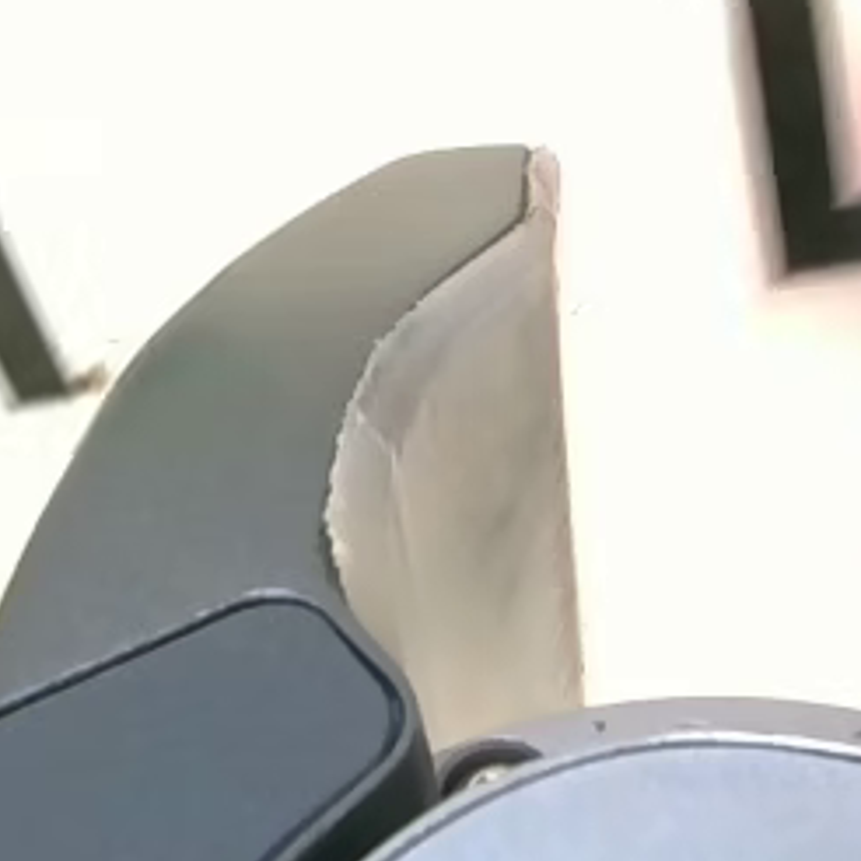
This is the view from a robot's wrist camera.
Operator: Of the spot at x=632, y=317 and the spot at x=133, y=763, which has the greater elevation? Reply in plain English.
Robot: The one that's higher is the spot at x=133, y=763.
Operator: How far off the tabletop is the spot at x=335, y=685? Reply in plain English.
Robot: Measured up from the tabletop, the spot at x=335, y=685 is at 22.0 cm.
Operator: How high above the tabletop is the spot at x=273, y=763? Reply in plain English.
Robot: Measured up from the tabletop, the spot at x=273, y=763 is at 22.4 cm.
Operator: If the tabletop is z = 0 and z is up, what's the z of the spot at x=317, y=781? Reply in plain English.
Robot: Relative to the tabletop, the height of the spot at x=317, y=781 is 22.5 cm.
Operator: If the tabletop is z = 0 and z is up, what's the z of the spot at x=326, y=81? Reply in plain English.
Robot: The spot at x=326, y=81 is 0.0 cm above the tabletop.
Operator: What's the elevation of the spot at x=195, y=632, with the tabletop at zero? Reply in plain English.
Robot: The spot at x=195, y=632 is 21.6 cm above the tabletop.
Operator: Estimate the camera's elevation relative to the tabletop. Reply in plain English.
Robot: The camera is 26.8 cm above the tabletop.
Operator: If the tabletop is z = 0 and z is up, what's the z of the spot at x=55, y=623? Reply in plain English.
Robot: The spot at x=55, y=623 is 21.5 cm above the tabletop.
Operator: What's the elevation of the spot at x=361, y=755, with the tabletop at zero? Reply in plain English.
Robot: Relative to the tabletop, the height of the spot at x=361, y=755 is 22.4 cm.
